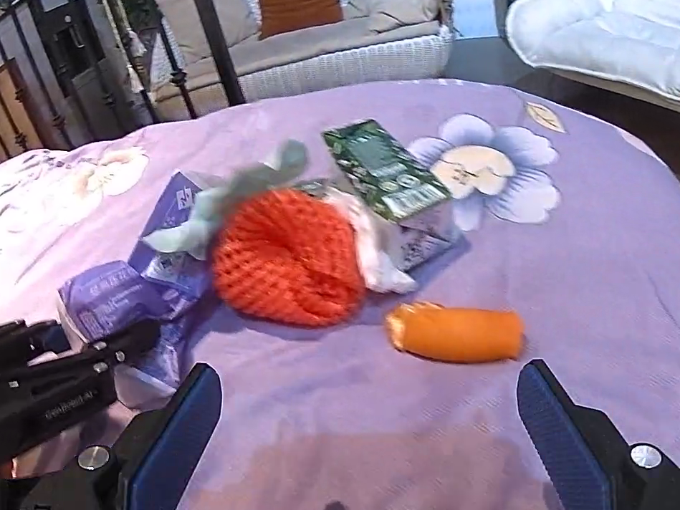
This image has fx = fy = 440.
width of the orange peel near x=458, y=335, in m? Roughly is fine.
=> Looks like 0.03 m.
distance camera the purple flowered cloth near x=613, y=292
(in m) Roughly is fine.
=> I'd say 0.22 m.
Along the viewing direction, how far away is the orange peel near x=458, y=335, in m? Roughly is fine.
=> Looks like 0.22 m.
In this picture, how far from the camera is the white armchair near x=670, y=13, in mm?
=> Somewhere near 1145 mm.
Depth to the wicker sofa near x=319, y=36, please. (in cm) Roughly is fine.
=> It's about 143 cm away.
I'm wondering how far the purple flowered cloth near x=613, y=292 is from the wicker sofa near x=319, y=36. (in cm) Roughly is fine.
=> Approximately 148 cm.
